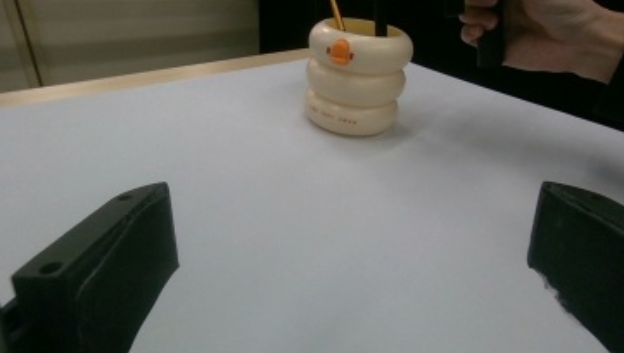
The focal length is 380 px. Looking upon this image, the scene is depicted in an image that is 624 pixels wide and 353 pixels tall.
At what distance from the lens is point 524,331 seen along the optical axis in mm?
206

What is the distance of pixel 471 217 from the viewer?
0.950 ft

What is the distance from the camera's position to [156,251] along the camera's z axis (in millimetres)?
83

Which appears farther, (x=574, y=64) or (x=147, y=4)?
(x=147, y=4)

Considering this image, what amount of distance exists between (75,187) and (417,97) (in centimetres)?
40.4

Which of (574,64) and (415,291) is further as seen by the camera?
(574,64)

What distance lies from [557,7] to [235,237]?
0.31 meters

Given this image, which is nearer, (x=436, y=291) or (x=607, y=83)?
(x=436, y=291)

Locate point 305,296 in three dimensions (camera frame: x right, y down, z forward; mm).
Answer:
(-4, 67, 211)

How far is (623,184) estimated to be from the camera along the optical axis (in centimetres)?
35.7

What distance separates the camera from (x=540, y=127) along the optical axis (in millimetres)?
456

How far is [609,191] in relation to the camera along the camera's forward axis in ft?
1.13

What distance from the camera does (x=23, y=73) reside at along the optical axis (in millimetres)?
1246

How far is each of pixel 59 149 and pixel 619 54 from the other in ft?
1.55

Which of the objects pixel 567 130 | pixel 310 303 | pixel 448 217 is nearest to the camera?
pixel 310 303

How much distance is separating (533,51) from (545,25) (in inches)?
1.05

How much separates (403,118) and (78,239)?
1.332 feet

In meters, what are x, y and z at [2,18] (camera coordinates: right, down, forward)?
(-0.958, -0.490, 1.149)

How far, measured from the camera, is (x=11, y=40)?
118.5cm

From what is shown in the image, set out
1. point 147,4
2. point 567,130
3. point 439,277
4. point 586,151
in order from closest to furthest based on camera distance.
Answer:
point 439,277 → point 586,151 → point 567,130 → point 147,4

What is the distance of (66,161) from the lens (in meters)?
0.29

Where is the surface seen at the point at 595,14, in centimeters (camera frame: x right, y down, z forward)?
(23.2, -13.2, 30.2)

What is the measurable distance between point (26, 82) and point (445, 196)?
1.48 metres
